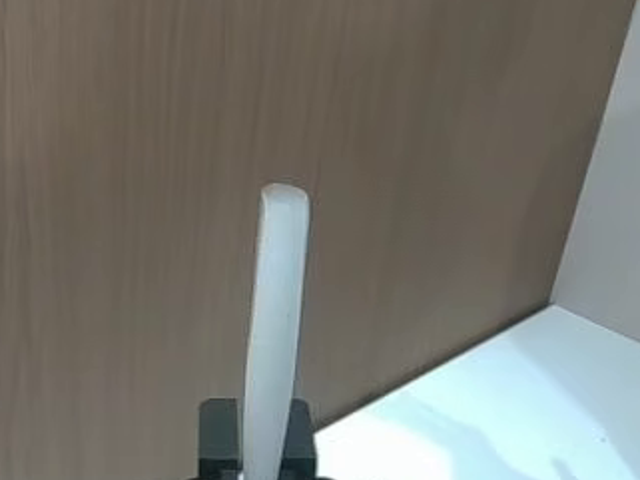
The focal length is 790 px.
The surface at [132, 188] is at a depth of 14.0in.
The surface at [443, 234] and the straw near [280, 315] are 17.8in apart.
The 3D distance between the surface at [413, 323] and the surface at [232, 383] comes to 7.5in.
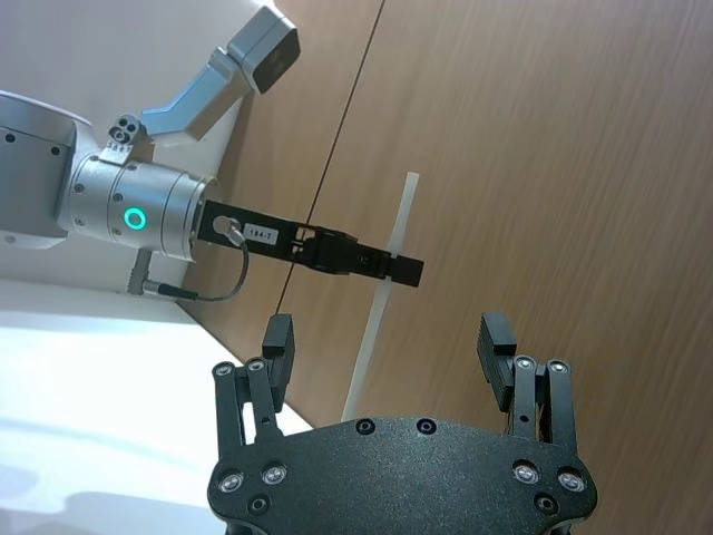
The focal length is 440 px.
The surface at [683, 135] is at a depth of 17.3in.
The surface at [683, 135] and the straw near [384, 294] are 14.5in apart.
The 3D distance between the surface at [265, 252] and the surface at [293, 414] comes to 22.4in.
